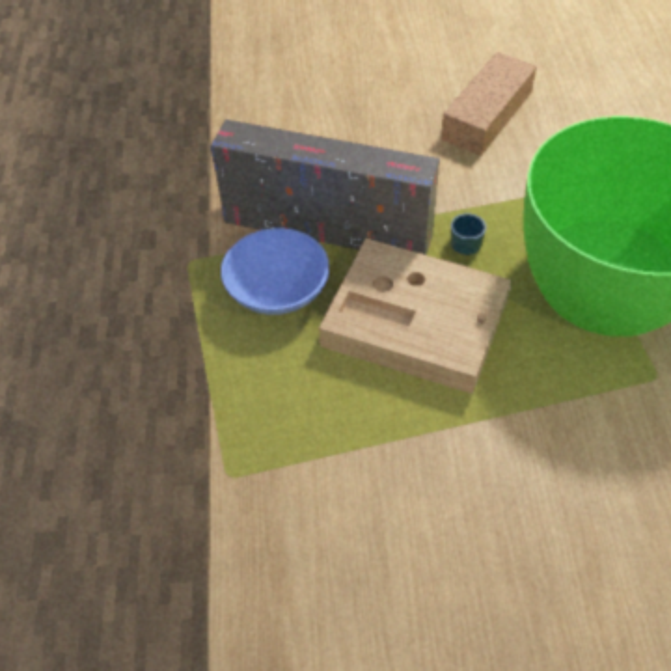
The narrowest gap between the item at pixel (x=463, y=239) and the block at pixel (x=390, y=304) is 0.038m.
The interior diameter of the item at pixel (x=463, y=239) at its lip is 0.032m.
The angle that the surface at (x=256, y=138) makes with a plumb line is 90 degrees.
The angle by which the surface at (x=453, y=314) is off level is 0 degrees.
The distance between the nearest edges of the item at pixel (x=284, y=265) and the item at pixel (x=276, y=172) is 0.021m.
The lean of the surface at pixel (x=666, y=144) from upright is 3 degrees.
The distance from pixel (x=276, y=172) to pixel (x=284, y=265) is 0.095m.
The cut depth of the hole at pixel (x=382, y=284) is 0.008m.
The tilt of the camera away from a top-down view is 36 degrees.
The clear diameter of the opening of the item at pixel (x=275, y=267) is 0.097m.
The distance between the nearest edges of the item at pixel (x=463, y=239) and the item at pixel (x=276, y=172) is 0.018m.
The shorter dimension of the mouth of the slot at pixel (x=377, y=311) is 0.028m.
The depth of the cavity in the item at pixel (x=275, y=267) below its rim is 0.032m.
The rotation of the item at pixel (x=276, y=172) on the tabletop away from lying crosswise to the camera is 16 degrees.
